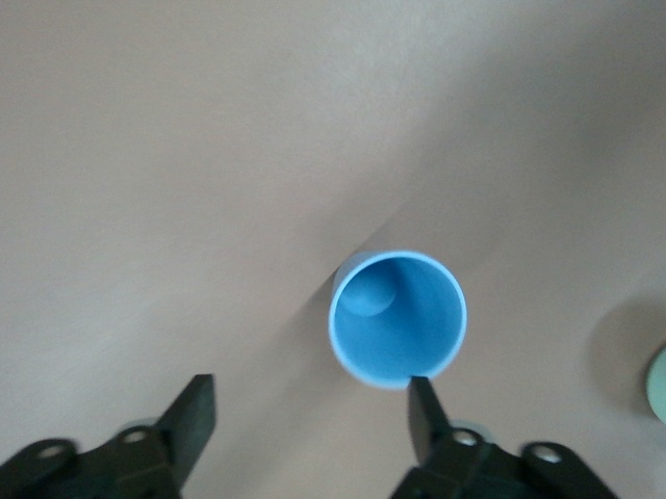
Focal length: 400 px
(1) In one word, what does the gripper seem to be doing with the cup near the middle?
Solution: Grasping
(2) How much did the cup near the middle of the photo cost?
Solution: Can't tell from the photo.
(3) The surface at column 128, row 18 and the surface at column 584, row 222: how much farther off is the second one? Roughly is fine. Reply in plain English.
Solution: 6cm farther.
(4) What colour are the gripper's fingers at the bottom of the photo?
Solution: The gripper's fingers are black.
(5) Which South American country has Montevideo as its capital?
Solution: Uruguay
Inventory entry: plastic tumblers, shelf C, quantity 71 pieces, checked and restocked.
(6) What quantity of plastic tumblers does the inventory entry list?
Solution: 71 pieces
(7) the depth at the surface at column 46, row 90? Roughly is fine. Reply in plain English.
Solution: About 30cm from the camera.
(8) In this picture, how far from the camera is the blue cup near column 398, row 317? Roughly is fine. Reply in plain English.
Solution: Maybe 32cm.
